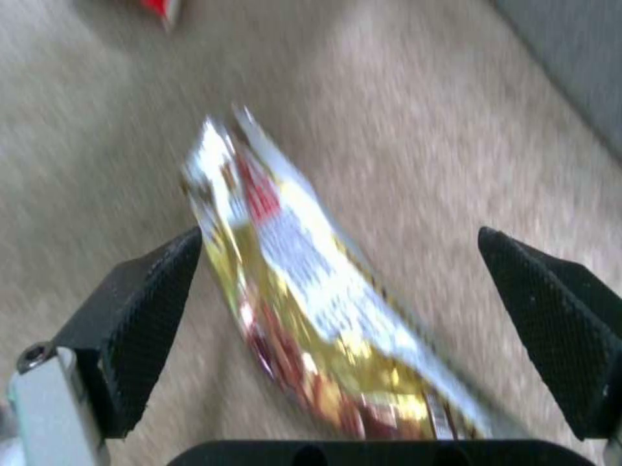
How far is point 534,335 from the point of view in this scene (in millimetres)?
91

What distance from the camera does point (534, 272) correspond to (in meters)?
0.091

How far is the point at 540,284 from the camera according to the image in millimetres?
88

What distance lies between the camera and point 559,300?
0.081 meters

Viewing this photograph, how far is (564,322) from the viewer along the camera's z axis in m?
0.080

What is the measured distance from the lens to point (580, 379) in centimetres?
7.5
